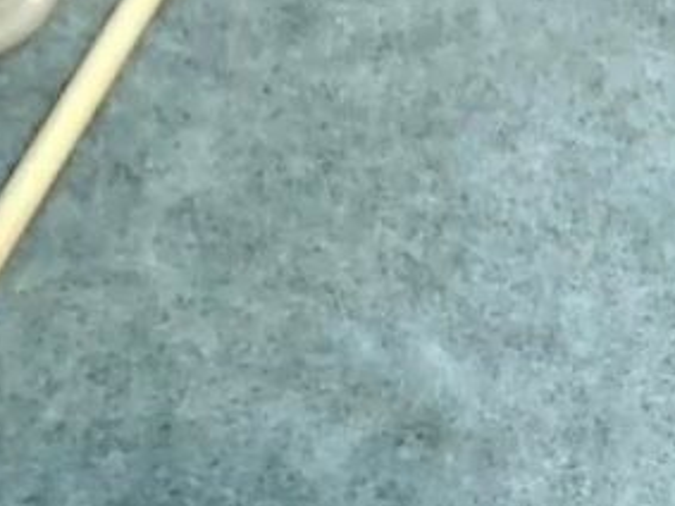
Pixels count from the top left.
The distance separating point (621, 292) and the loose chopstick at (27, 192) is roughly 9.9 cm.
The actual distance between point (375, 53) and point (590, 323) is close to 6.4 cm.
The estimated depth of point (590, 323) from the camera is 18.2 cm.
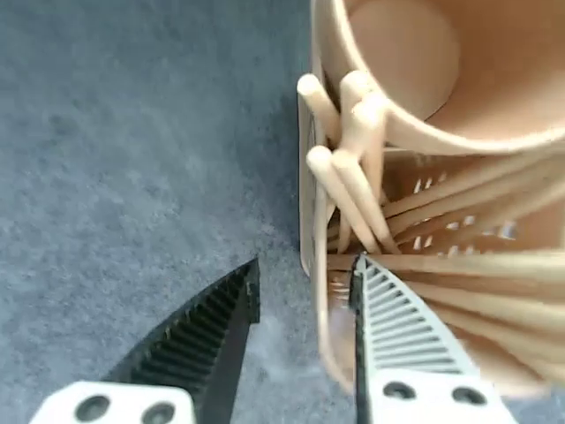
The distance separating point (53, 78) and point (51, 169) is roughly 6.0 cm.
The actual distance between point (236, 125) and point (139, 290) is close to 12.8 cm.
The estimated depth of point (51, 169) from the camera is 26.9 cm.
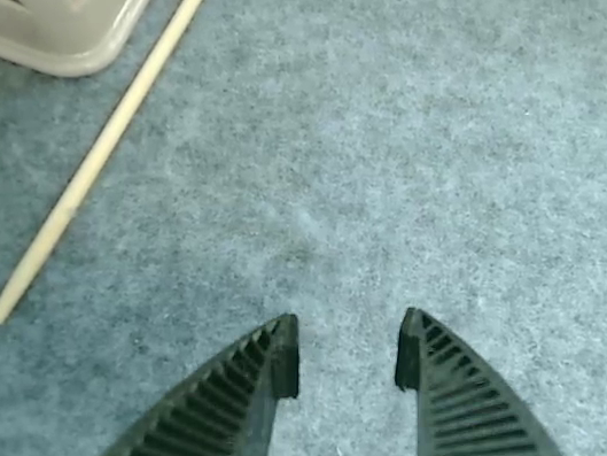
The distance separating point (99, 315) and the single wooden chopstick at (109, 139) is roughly 5.7 cm.
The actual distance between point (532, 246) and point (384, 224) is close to 5.7 cm.
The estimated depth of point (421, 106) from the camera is 20.3 cm.
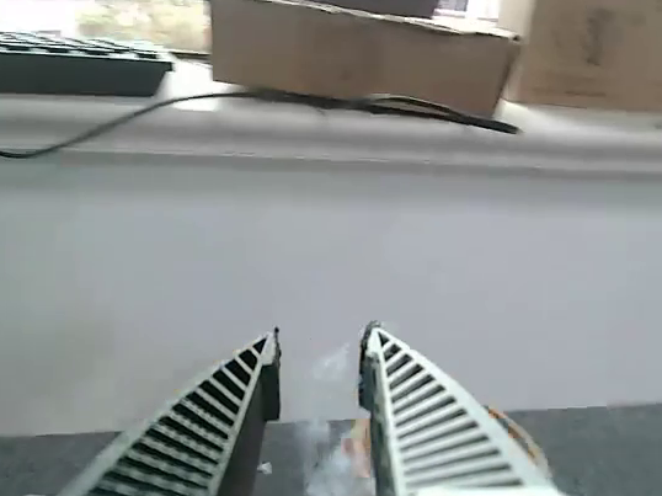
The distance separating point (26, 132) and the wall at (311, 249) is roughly 19.4 cm.
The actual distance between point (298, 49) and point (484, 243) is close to 20.4 cm.
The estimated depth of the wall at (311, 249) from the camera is 40.2 cm.
